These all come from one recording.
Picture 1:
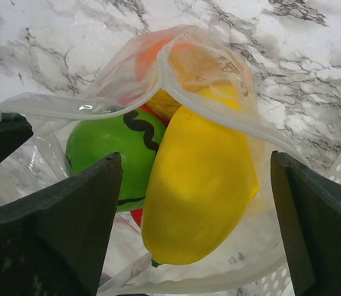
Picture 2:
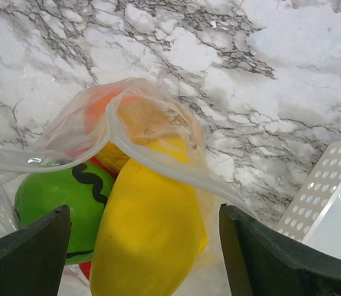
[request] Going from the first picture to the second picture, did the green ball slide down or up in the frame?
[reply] Down.
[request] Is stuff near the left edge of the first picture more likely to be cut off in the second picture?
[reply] Yes.
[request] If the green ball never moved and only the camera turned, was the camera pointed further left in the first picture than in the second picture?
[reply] Yes.
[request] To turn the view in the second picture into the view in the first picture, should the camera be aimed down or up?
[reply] Down.
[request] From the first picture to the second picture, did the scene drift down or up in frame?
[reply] Down.
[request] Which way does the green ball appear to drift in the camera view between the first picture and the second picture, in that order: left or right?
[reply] Left.
